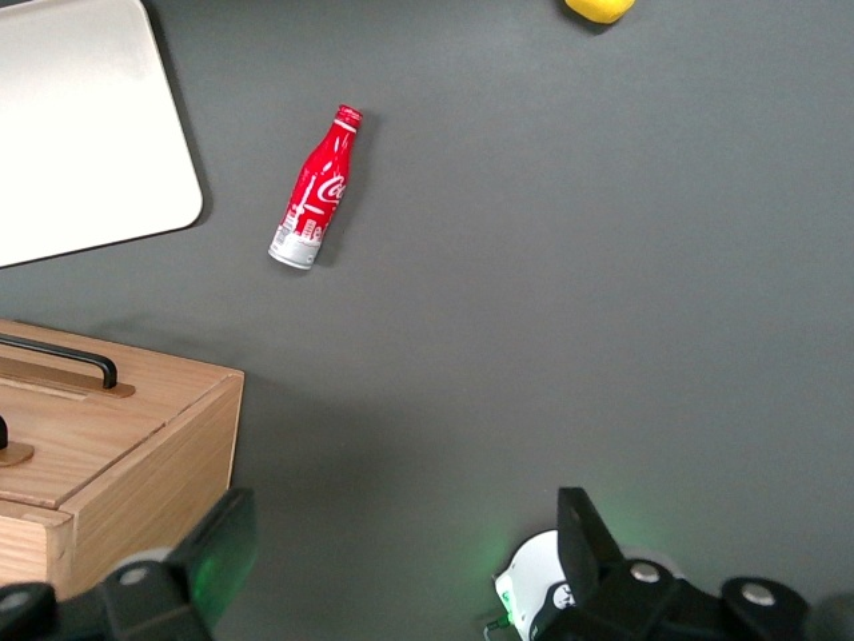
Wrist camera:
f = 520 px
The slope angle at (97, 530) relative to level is 89°.
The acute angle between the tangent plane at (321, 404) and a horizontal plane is 0°.
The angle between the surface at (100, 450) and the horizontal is 89°.
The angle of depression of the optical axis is 77°.
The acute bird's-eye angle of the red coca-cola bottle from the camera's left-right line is 65°.
